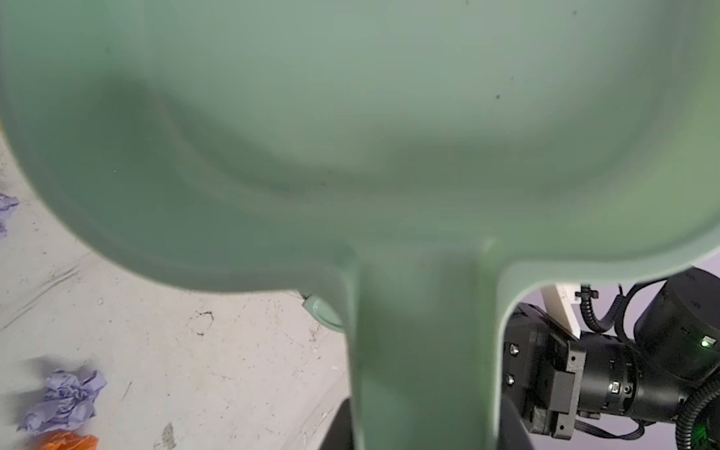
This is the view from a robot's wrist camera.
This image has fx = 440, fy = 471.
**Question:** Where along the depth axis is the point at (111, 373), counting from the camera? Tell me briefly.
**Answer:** Close to 38.3 centimetres.

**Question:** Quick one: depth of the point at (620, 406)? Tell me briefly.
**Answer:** Estimated at 33.3 centimetres.

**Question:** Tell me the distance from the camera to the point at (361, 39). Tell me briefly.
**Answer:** About 9.1 centimetres.

